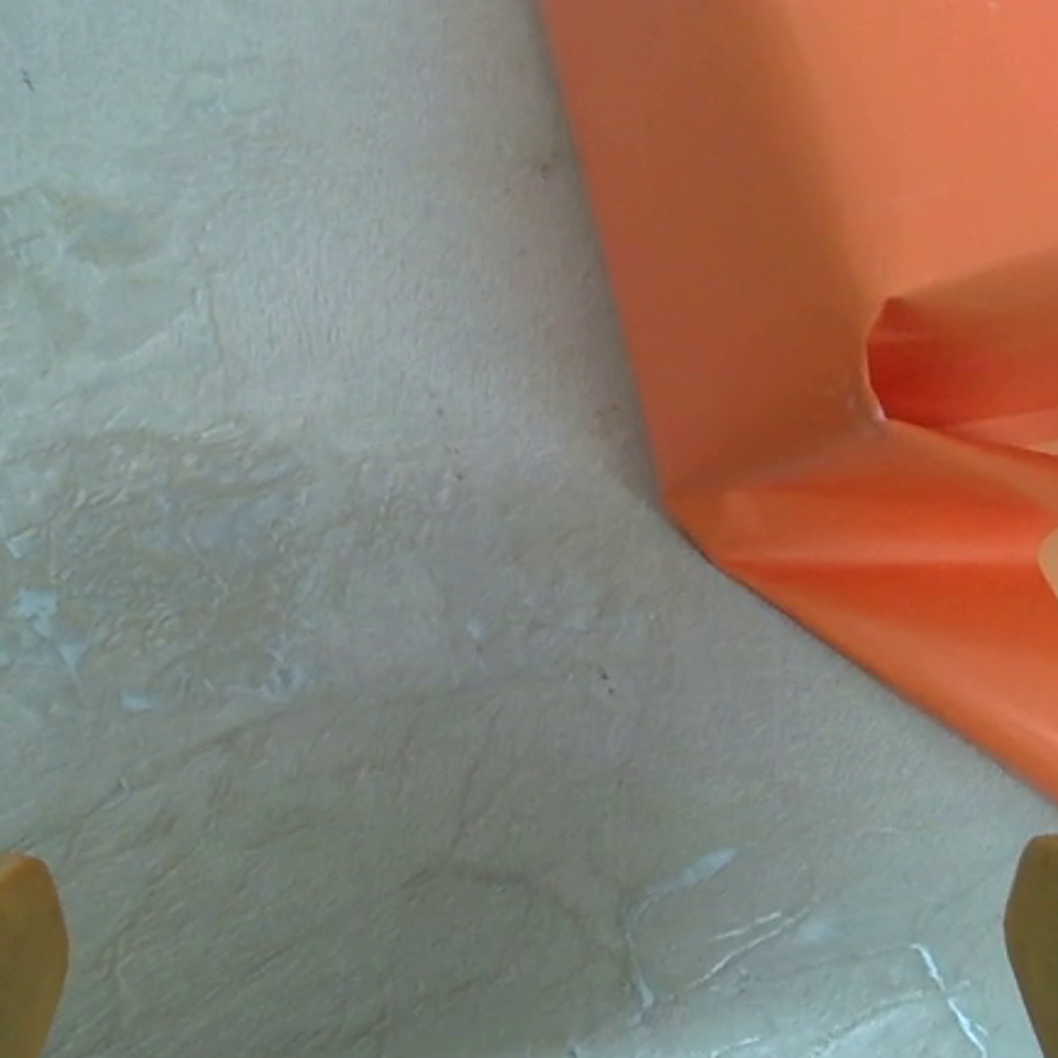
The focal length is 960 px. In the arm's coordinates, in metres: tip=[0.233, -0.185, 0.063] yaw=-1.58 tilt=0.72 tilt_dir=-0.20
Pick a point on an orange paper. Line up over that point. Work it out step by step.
Orange paper: pixel (954, 228)
Spot straight below the gripper: (470, 852)
Offset right in the image: about 0.035 m
Offset up in the image: about 0.061 m
Image right, in the arm's axes = (cos(yaw), sin(yaw)) = (cos(-1.58), sin(-1.58)) = (-0.009, -1.000)
Image up, in the arm's axes = (-sin(yaw), cos(yaw)) = (1.000, -0.009)
Move = offset right * image right + offset up * image up = 0.035 * (-0.009, -1.000) + 0.061 * (1.000, -0.009) = (0.061, -0.036) m
New position = tip + move = (0.233, -0.185) + (0.061, -0.036) = (0.294, -0.221) m
Length of the move = sqrt(0.061^2 + (-0.036)^2) = 0.071 m
Already lined up (within 0.02 m)? 0.071 >= 0.02, so no
